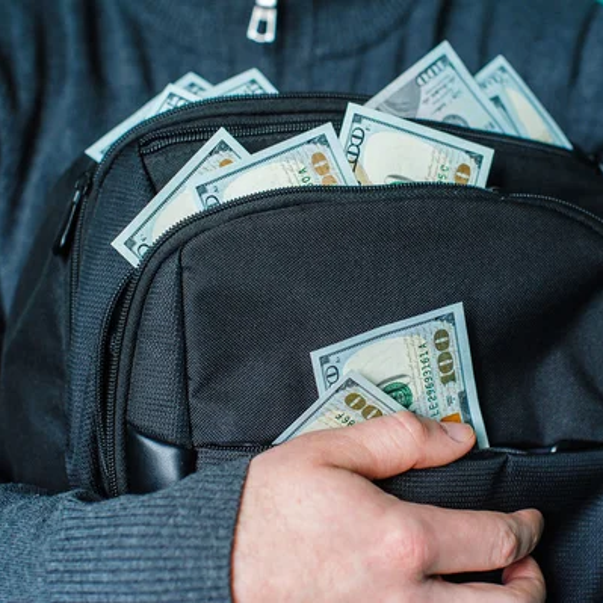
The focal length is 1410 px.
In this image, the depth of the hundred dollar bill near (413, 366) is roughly 71 cm.
